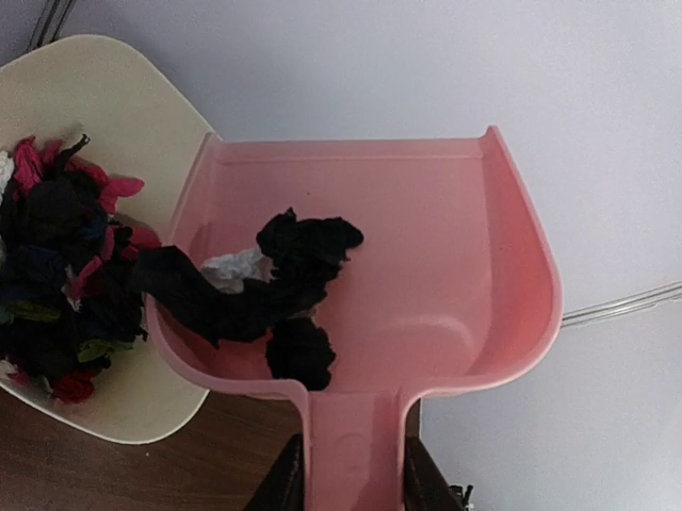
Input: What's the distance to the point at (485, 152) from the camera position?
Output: ~15.9 cm
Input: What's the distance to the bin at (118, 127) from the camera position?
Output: ~22.9 cm
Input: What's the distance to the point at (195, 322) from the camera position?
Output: ~11.8 cm
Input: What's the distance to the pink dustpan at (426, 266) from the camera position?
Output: ~14.3 cm
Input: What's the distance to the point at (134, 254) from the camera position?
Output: ~29.7 cm
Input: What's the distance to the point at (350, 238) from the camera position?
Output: ~14.7 cm
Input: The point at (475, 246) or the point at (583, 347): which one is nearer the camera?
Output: the point at (475, 246)
